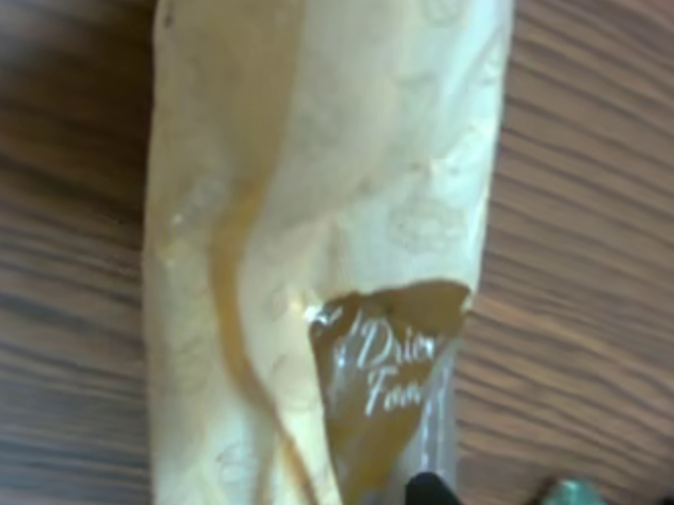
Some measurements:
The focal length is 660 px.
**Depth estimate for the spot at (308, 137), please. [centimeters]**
around 8.4 cm

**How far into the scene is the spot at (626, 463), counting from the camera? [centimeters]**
around 26.8 cm

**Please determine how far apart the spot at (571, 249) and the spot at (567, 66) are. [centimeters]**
around 6.4 cm

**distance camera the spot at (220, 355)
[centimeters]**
around 7.8 cm

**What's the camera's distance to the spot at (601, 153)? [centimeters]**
around 24.2 cm

